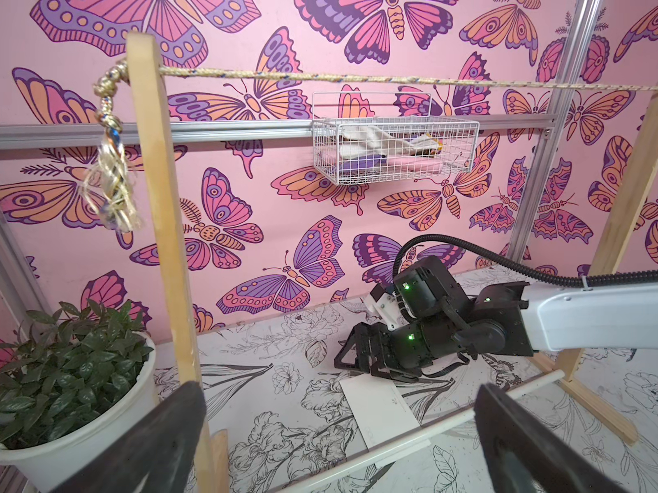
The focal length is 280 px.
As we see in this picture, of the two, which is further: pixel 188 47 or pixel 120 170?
pixel 188 47

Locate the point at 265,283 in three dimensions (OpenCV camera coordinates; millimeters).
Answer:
(-146, 78, 645)

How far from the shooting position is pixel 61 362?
0.331m

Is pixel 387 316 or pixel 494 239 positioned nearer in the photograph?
pixel 387 316

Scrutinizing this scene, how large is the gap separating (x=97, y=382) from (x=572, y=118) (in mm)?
1056

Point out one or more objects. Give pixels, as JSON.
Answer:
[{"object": "string", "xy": [385, 81]}]

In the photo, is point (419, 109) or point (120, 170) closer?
point (120, 170)

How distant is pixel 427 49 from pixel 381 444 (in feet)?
2.261

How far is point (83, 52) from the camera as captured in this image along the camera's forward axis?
1.324 ft

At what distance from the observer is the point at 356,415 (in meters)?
0.453

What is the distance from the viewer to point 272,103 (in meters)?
0.510

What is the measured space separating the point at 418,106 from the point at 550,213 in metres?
0.512

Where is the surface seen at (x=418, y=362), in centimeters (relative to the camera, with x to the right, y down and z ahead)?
(12.9, 15.7, 39.9)

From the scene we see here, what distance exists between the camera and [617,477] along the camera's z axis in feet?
1.216

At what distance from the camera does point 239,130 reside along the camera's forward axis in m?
0.484

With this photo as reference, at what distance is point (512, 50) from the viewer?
24.03 inches

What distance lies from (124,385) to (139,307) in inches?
10.71

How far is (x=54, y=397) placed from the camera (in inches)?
12.39
